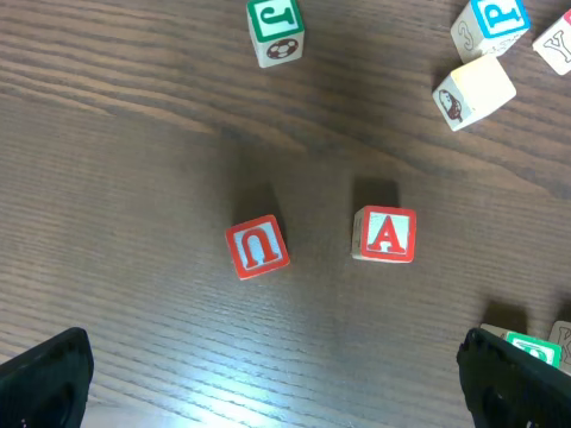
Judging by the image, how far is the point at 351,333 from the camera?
0.242 m

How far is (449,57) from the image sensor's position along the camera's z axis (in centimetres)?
26.7

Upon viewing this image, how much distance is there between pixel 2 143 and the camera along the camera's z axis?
0.833 feet

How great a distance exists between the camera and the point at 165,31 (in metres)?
0.266

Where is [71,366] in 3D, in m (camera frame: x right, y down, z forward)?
(-0.049, 0.035, 0.086)

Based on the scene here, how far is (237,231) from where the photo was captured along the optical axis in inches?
8.58

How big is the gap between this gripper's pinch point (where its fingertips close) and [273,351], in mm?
153

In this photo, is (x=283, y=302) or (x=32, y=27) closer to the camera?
(x=283, y=302)

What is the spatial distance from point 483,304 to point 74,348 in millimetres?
236

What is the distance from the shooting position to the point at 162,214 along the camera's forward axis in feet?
0.818

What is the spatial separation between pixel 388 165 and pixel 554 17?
0.524 feet

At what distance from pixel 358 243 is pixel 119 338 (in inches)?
6.29

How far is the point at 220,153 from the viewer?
0.255m

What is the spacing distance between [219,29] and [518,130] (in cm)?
21.4

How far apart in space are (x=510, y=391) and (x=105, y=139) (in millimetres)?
259

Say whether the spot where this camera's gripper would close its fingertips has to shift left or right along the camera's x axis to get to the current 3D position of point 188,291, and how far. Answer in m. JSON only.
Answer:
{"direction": "left", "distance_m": 0.057}

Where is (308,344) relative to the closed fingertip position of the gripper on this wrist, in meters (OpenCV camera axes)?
(0.019, 0.047, 0.145)

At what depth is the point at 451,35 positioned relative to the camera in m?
0.268

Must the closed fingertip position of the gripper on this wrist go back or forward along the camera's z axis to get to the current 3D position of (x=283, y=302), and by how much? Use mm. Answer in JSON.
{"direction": "forward", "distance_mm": 148}

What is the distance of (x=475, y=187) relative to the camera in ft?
0.837

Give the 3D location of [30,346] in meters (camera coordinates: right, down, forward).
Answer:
(-0.162, 0.084, 0.237)

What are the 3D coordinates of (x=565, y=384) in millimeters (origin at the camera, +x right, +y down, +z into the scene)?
(47, 29, 66)

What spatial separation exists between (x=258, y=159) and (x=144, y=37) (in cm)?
12.0

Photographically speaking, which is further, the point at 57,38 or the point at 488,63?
the point at 57,38
